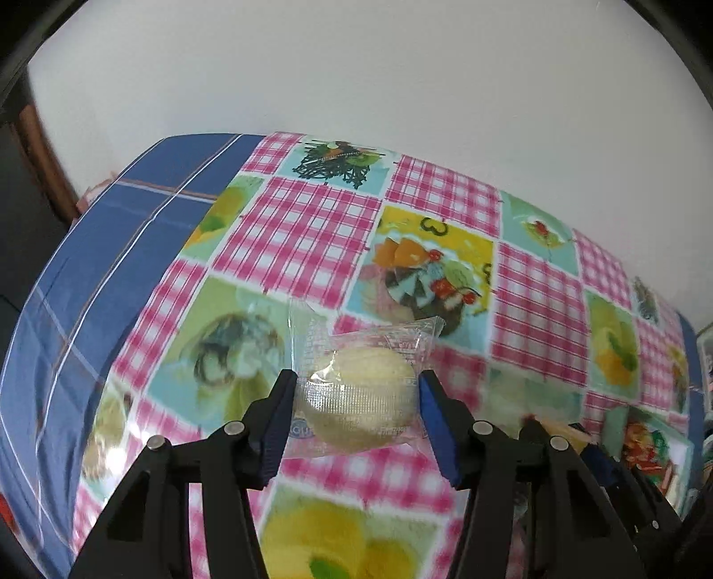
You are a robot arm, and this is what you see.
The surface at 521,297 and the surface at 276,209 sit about 247 millimeters from each other.
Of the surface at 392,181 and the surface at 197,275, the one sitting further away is the surface at 392,181.
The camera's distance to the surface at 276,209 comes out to 247 millimeters.
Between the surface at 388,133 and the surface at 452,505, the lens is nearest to the surface at 452,505.
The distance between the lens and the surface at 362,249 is 232 millimeters.
